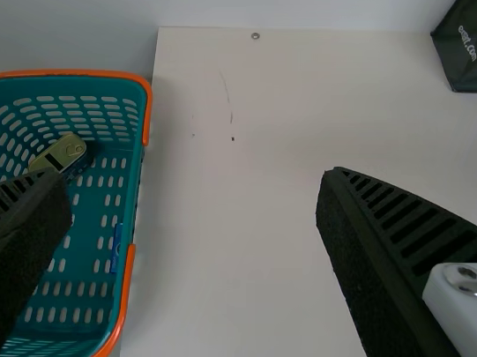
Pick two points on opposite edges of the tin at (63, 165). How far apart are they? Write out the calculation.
Real span ≈ 6.9 cm
Edge pixels: (48, 147), (74, 177)
Span in pixels = √((74 − 48)² + (177 − 147)²) = 40 px
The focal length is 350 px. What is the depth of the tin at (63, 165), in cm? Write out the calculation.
Depth = focal length × real span / span in pixels = 350 × 6.9 / 40 = 60.4 cm
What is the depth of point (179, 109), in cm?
53.3
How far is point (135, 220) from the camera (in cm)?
43.8
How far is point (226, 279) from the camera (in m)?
0.417
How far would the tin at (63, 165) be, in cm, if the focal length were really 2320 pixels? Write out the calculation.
Depth = focal length × real span / span in pixels = 2320 × 6.9 / 40 = 400.2 cm
